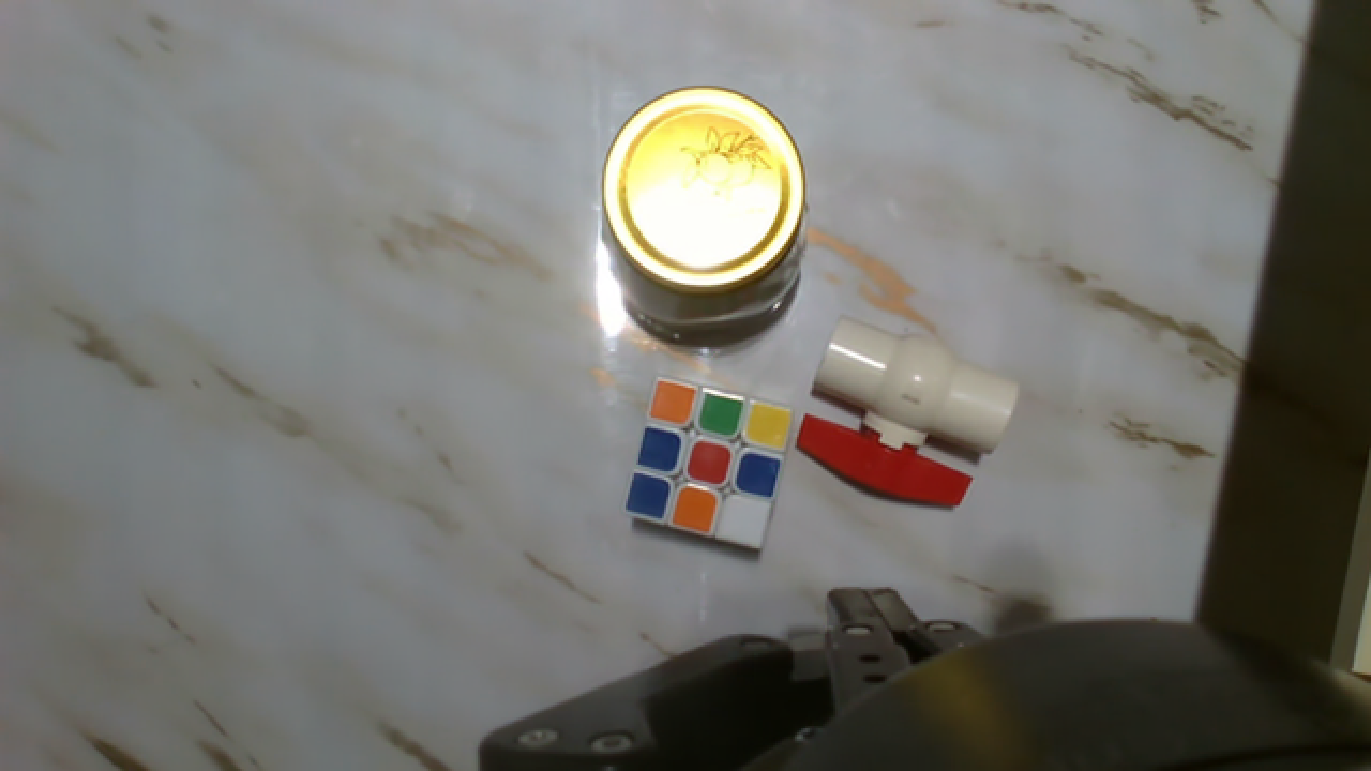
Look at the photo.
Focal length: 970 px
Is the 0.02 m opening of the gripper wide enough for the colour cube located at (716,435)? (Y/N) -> N
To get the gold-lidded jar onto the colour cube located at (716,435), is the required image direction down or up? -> down
